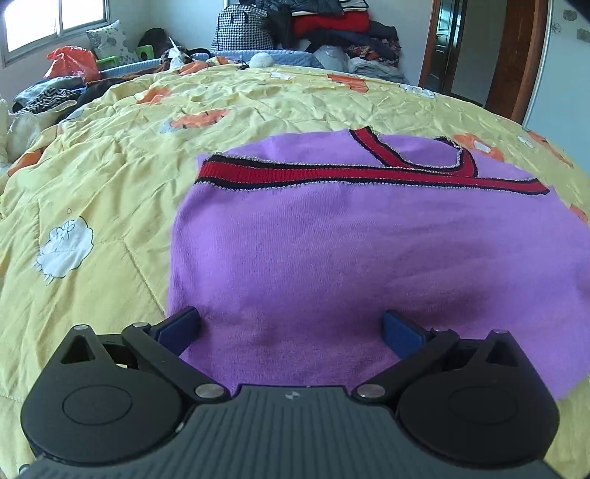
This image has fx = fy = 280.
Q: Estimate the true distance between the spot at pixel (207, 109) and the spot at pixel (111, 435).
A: 0.399 m.
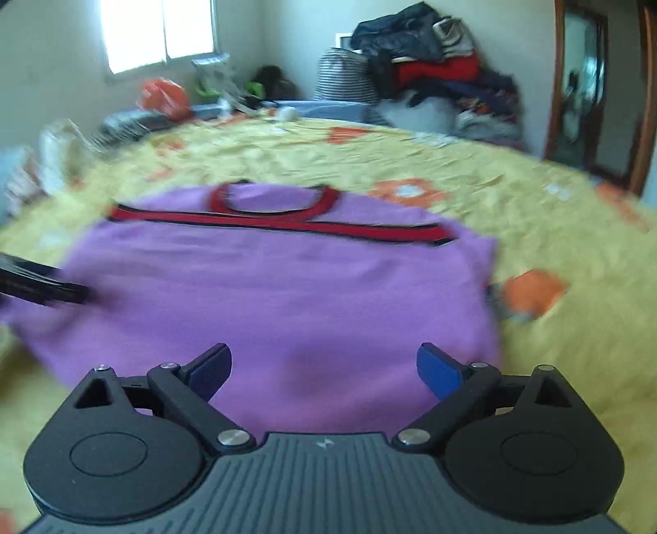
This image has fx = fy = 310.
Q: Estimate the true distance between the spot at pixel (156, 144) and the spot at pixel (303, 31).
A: 2.431 m.
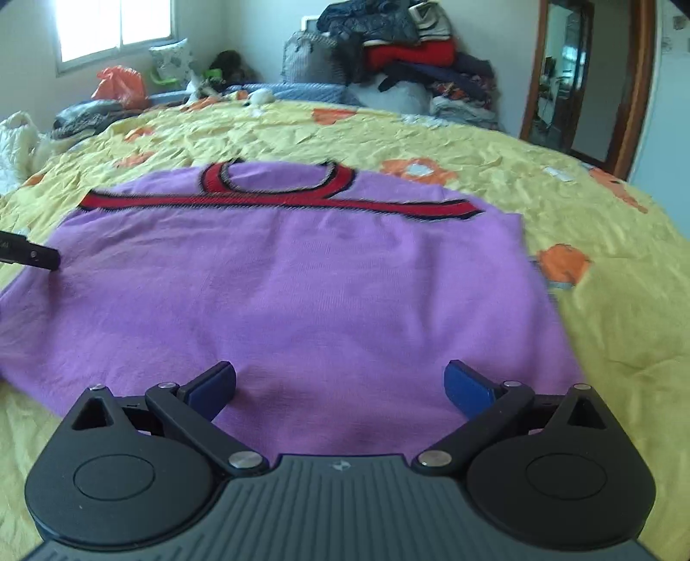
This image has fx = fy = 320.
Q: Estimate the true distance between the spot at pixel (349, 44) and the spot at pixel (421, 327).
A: 1.936 m.
